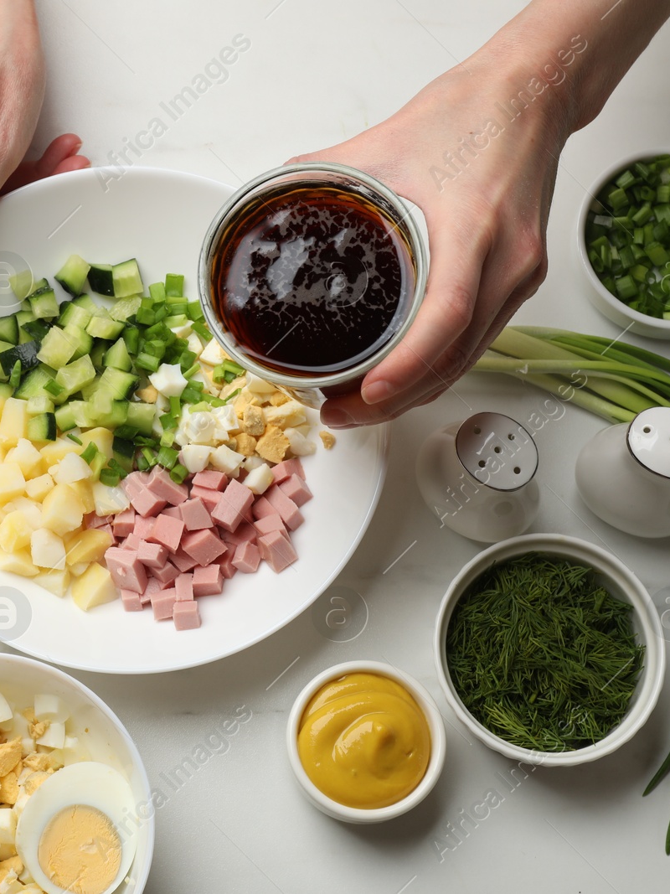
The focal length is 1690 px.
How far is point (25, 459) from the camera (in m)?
0.85
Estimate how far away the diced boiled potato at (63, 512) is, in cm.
84.2
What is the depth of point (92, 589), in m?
0.85
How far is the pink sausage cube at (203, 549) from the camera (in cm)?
85.1
